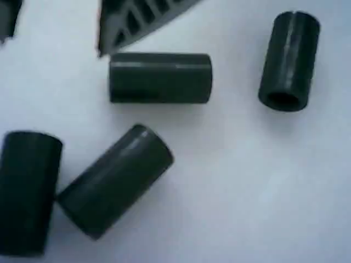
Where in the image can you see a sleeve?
(160,77)

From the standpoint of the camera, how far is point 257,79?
20.6 cm
